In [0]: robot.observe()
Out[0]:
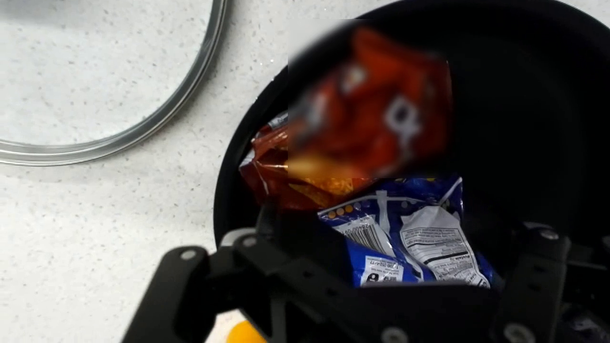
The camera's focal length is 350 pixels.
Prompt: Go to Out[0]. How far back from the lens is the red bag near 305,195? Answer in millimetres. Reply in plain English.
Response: From the lens, the red bag near 305,195 is about 226 millimetres away.

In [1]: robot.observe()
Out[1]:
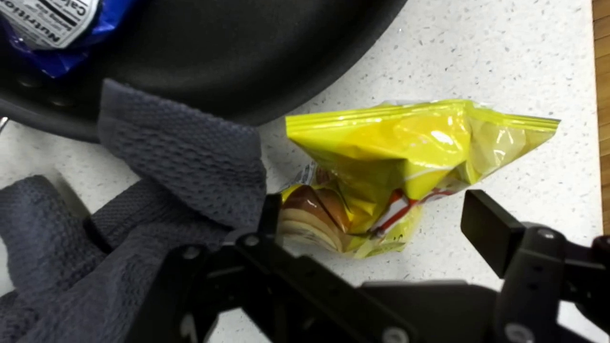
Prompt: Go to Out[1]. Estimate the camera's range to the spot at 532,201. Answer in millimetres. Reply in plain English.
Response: The camera's distance to the spot at 532,201 comes out to 263 millimetres.

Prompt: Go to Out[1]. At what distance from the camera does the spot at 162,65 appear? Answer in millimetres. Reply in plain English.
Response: Relative to the camera, the spot at 162,65 sits at a depth of 204 millimetres.

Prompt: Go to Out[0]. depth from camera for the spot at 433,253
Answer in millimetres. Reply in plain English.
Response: Looking through the camera, the spot at 433,253 is about 259 millimetres away.

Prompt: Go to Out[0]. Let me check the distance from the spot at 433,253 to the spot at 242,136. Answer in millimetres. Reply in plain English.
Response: The distance separating the spot at 433,253 and the spot at 242,136 is roughly 167 millimetres.

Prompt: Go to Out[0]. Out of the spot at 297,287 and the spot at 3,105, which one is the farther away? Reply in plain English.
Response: Between the spot at 297,287 and the spot at 3,105, the one lying at greater depth is the spot at 3,105.

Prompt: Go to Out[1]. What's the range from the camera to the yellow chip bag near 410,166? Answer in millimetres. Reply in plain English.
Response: From where the picture was taken, the yellow chip bag near 410,166 is about 138 millimetres away.

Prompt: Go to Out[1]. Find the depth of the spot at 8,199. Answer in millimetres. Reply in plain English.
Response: The image puts the spot at 8,199 at a depth of 187 millimetres.

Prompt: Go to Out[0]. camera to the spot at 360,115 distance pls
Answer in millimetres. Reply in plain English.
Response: The z-distance from the camera to the spot at 360,115 is 195 millimetres.

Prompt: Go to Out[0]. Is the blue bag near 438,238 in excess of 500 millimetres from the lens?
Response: no

